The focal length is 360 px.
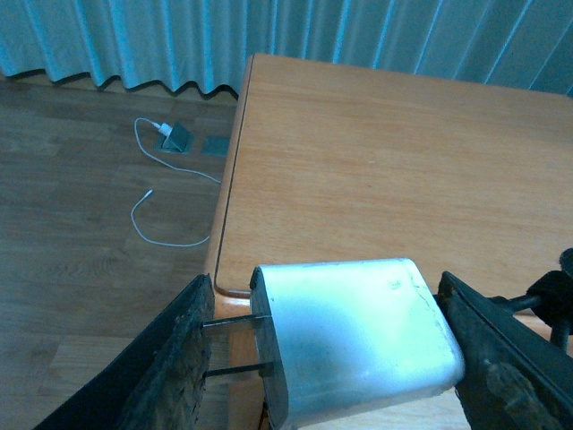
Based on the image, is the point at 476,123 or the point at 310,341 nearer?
the point at 310,341

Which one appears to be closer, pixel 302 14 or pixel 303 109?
pixel 303 109

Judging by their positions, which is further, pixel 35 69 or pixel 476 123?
pixel 35 69

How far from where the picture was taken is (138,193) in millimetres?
991

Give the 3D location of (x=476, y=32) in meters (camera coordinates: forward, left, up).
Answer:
(1.228, -0.662, 0.651)

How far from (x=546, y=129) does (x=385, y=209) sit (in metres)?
0.306

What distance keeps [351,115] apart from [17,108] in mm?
1305

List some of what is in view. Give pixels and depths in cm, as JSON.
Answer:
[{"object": "charger", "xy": [359, 344], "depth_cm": 8.1}]

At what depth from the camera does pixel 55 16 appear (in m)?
1.219

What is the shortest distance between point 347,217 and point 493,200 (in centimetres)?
14.3

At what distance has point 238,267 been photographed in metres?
0.219

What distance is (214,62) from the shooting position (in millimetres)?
1342

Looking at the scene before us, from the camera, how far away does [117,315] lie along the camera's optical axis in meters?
0.732

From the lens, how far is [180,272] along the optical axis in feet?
2.703

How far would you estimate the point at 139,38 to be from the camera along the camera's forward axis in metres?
1.282

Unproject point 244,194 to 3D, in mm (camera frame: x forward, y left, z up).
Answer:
(270, 31, 19)

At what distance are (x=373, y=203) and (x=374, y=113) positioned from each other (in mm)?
165

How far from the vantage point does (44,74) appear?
1379 mm
